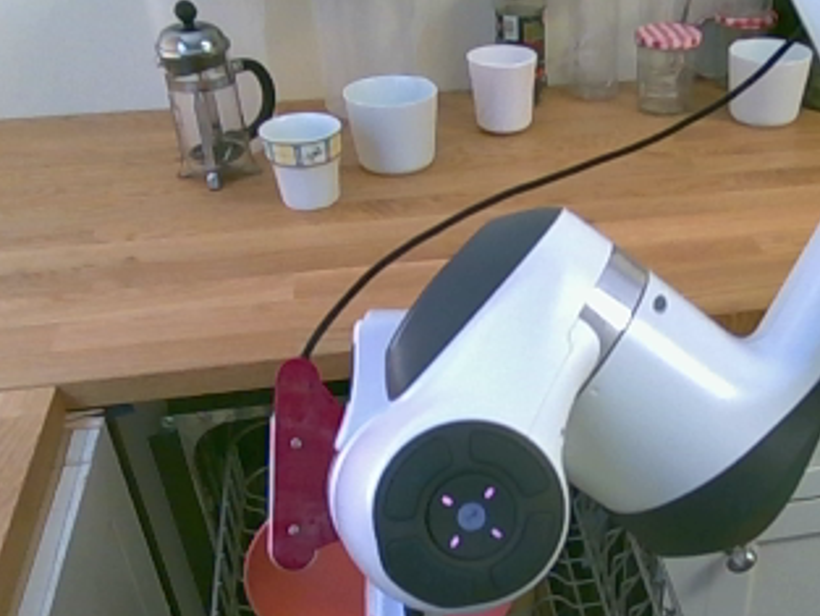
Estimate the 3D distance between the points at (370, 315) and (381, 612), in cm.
15.6
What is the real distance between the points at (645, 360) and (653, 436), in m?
0.03
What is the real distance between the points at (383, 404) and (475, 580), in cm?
15.4
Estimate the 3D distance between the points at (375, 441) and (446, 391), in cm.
3.6
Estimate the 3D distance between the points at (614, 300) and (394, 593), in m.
0.21
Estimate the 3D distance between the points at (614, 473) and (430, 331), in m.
0.10
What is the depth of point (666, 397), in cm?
42.5
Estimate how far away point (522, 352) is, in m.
0.40
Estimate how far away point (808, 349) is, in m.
0.43
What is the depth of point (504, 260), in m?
0.41
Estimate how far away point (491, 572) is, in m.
0.38
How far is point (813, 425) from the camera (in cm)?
44.1
